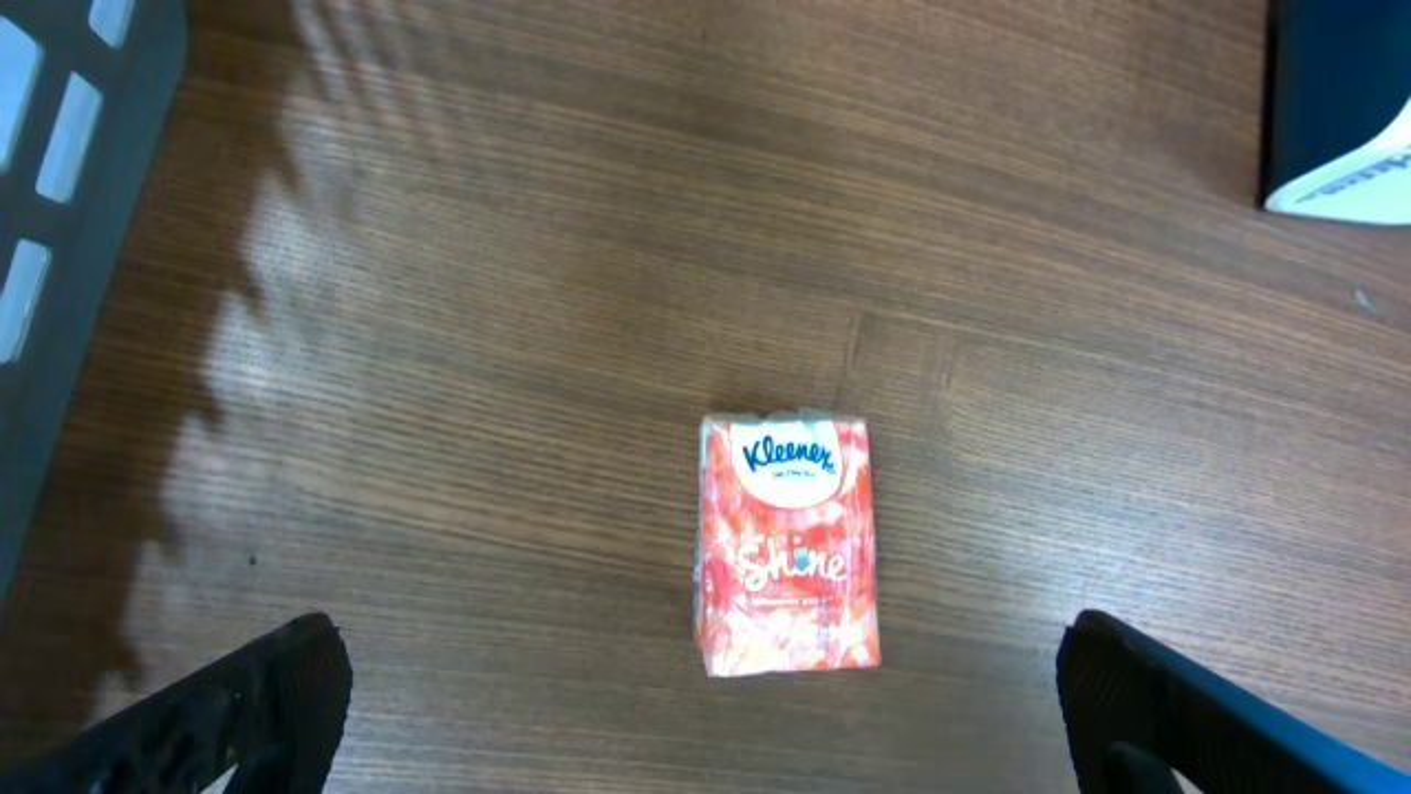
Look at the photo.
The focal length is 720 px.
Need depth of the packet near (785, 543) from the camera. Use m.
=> It's 0.207 meters away.
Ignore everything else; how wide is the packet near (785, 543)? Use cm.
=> Just about 5.2 centimeters.
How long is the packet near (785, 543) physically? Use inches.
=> Estimated 2.9 inches.
